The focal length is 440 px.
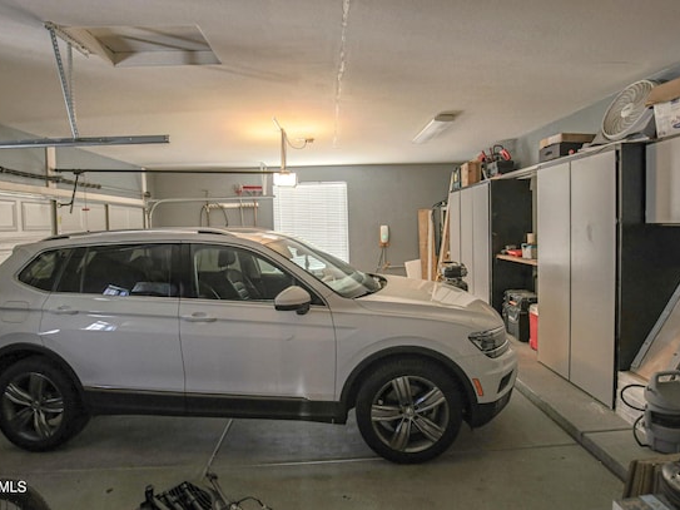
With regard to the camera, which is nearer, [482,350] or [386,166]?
[482,350]

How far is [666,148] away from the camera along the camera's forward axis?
297 centimetres

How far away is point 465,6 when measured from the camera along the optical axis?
2.50 metres

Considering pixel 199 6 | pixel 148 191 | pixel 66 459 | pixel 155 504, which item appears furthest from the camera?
pixel 148 191

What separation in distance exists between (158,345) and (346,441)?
4.79ft

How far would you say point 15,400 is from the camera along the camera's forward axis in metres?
3.04

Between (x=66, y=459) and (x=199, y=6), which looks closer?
(x=199, y=6)

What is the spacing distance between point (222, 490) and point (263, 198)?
6533mm

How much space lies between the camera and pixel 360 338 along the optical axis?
2.78m

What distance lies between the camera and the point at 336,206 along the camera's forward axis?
889 cm

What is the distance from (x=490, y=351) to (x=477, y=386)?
9.4 inches

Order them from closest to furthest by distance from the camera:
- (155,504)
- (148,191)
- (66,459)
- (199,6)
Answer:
(155,504)
(199,6)
(66,459)
(148,191)

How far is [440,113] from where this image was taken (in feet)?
16.0

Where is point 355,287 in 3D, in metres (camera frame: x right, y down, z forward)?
(0.11, 0.24, 3.22)

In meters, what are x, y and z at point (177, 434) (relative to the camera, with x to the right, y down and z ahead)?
(-1.22, 1.35, 3.32)

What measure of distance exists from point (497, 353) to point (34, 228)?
18.5 ft

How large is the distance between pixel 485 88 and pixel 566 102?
3.75 ft

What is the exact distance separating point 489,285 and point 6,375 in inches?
199

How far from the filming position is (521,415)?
3.49m

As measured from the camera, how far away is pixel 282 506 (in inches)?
95.9

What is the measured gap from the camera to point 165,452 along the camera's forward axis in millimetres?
3045

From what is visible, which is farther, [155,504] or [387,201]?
[387,201]

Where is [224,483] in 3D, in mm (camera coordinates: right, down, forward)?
(-696, 1379, 2665)
